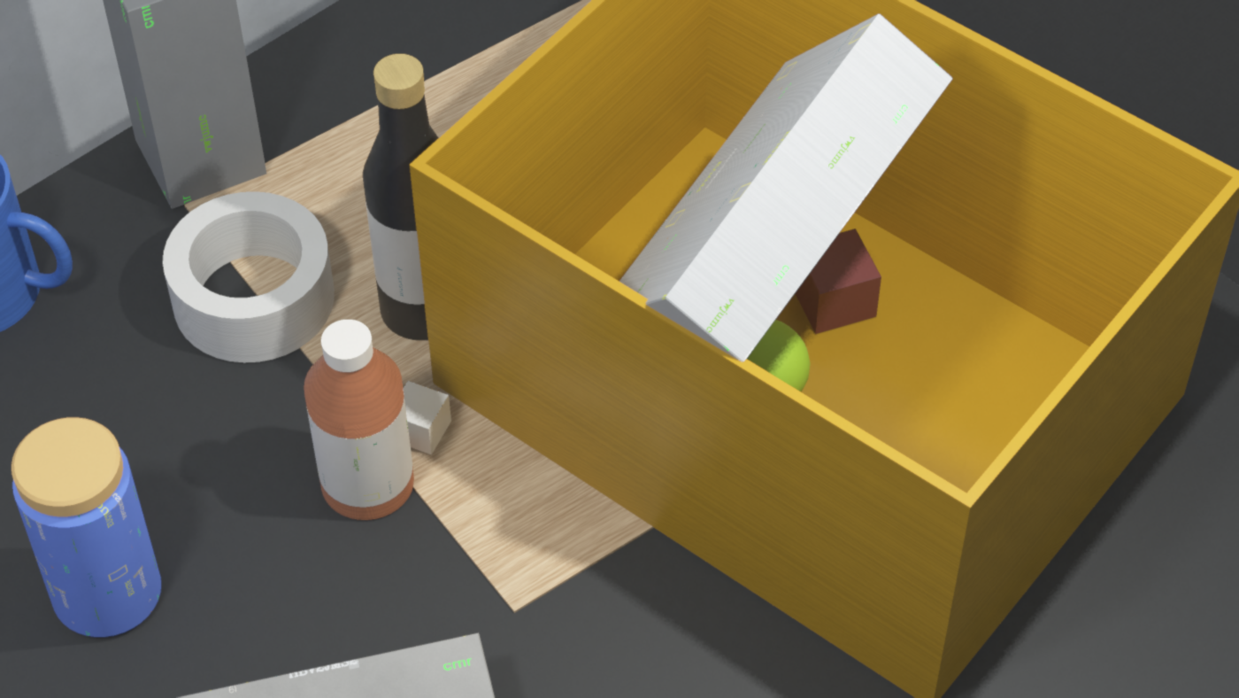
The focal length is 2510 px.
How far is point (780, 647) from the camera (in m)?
1.559
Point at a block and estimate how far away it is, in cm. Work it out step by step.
Position in the image: (841, 285)
Edges: (800, 303), (875, 266)
Span in the image = √((875 − 800)² + (303 − 266)²) = 84 px
Actual span ≈ 5.8 cm
Depth = focal length × actual span ÷ span in the image = 2510 × 5.8 ÷ 84 = 173.3 cm
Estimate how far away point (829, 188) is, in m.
1.437
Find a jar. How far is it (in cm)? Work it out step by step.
Position in the image: (86, 526)
Edges: (31, 545), (141, 508)
Span in the image = √((141 − 31)² + (545 − 508)²) = 116 px
Actual span ≈ 6.7 cm
Depth = focal length × actual span ÷ span in the image = 2510 × 6.7 ÷ 116 = 145.0 cm
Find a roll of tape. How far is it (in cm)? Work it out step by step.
Position in the image: (236, 238)
Edges: (235, 193), (263, 361)
Span in the image = √((263 − 235)² + (361 − 193)²) = 170 px
Actual span ≈ 12.0 cm
Depth = focal length × actual span ÷ span in the image = 2510 × 12.0 ÷ 170 = 177.2 cm
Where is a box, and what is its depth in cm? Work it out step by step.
Position in the image: (786, 184)
Edges: (679, 323), (899, 31)
Span in the image = √((899 − 679)² + (323 − 31)²) = 366 px
Actual span ≈ 21.7 cm
Depth = focal length × actual span ÷ span in the image = 2510 × 21.7 ÷ 366 = 148.8 cm
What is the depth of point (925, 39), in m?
1.595
